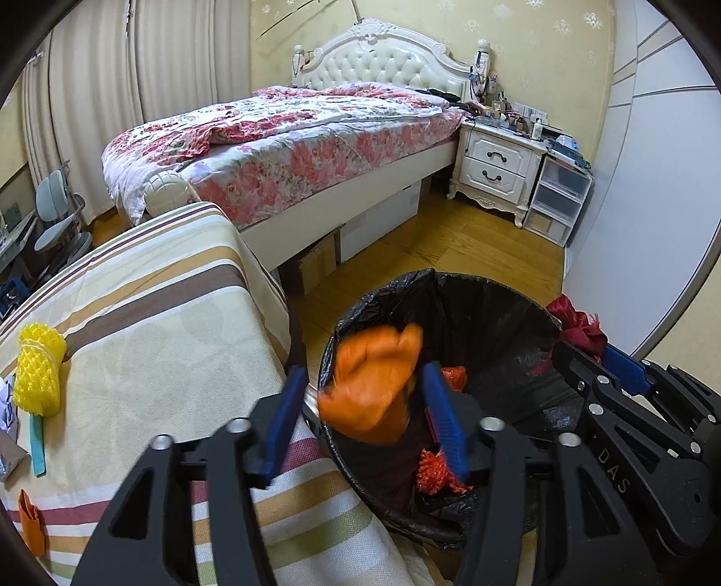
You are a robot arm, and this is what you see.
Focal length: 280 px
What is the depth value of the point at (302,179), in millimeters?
699 millimeters
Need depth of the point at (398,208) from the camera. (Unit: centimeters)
131.7 centimeters
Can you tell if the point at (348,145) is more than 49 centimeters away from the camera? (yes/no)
yes
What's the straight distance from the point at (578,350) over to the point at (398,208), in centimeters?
130.4 centimeters
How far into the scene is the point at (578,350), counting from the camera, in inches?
4.4 inches
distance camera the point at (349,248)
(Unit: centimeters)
116.5 centimeters
